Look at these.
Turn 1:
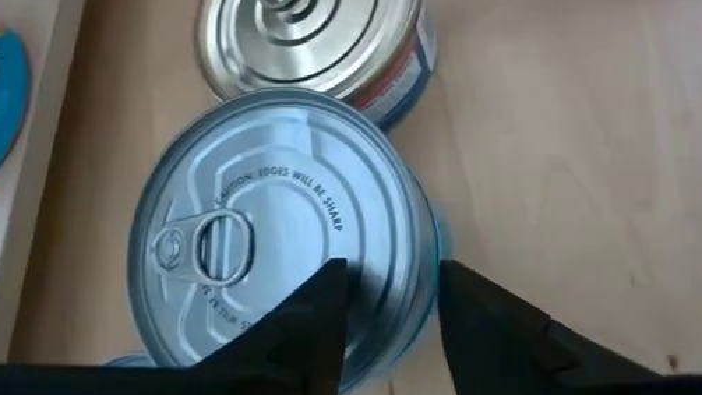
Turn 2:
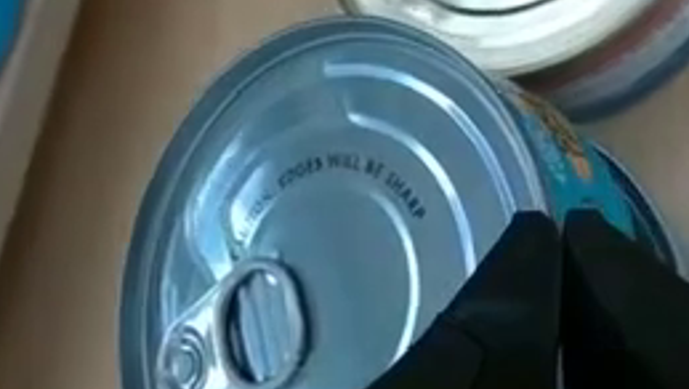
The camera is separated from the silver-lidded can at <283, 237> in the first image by eleven centimetres.
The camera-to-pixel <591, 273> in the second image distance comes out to nine centimetres.
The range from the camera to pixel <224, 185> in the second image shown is fourteen centimetres.
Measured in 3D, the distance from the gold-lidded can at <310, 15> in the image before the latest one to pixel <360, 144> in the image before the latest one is five centimetres.
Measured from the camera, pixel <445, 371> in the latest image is seven centimetres away.
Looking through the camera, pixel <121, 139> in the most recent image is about twenty-six centimetres away.
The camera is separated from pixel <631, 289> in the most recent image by eight centimetres.
